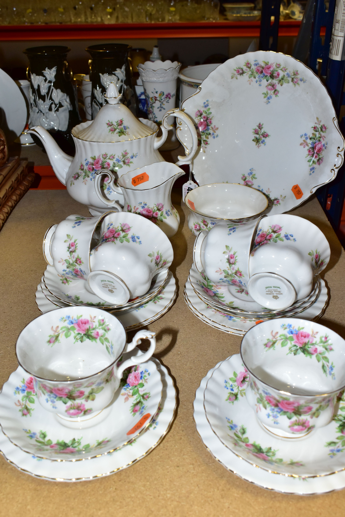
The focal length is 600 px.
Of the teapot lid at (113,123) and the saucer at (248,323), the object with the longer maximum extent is the saucer.
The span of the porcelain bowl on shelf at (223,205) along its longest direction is 0.10 metres.
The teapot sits 0.77 metres from the camera.
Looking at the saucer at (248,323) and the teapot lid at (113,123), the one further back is the teapot lid.
